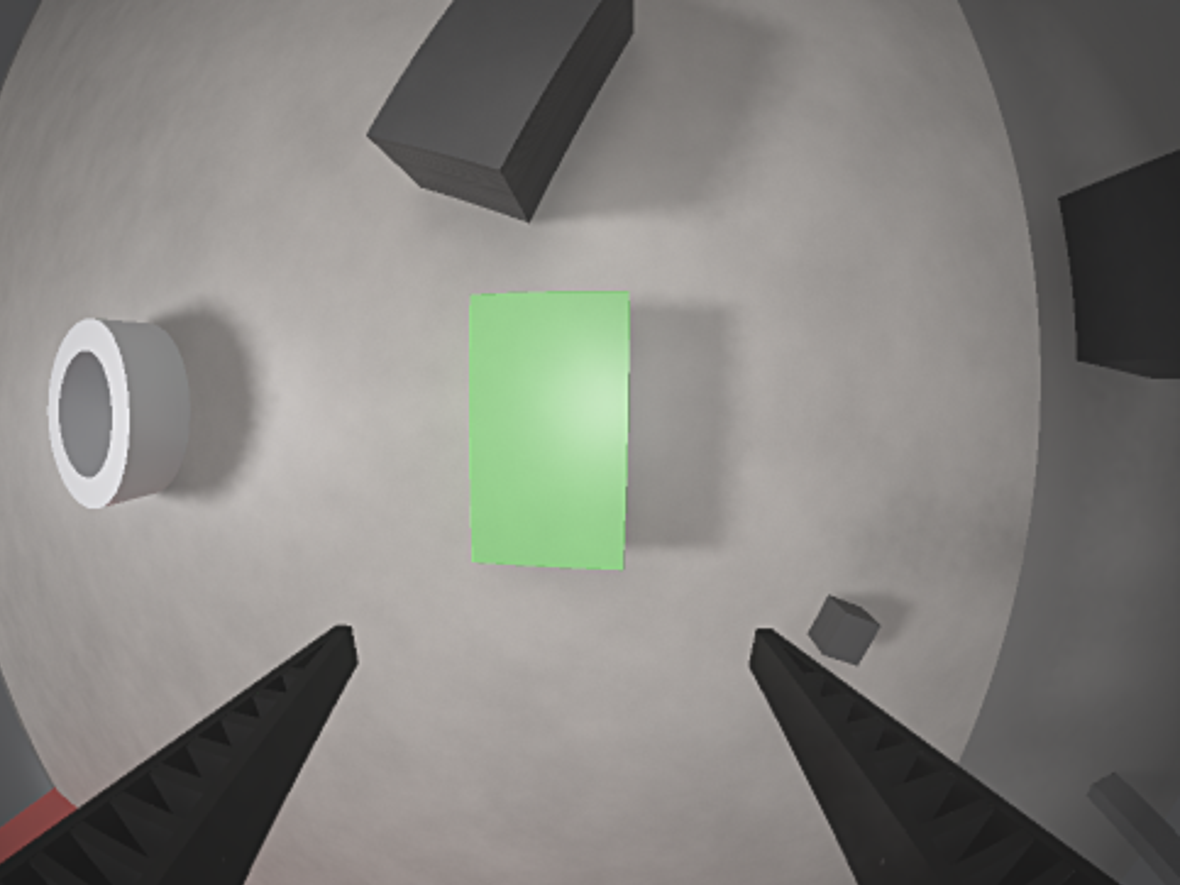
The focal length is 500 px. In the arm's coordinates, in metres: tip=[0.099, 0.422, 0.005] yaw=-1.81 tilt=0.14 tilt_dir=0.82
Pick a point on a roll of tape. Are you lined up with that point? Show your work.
Roll of tape: pixel (138, 411)
Spot straight below the gripper: (581, 549)
Gap right in the image: about -0.233 m
Gap up in the image: about 0.057 m
Image right, in the arm's axes = (cos(yaw), sin(yaw)) = (cos(-1.81), sin(-1.81)) = (-0.237, -0.972)
Image up, in the arm's axes = (-sin(yaw), cos(yaw)) = (0.972, -0.237)
Move = gap right * image right + gap up * image up = -0.233 * (-0.237, -0.972) + 0.057 * (0.972, -0.237) = (0.111, 0.213) m
Target = tip + move = (0.099, 0.422) + (0.111, 0.213) = (0.210, 0.635) m
Length of the move = sqrt(0.111^2 + 0.213^2) = 0.240 m
Lined up (within 0.02 m)? 0.240 >= 0.02, so no
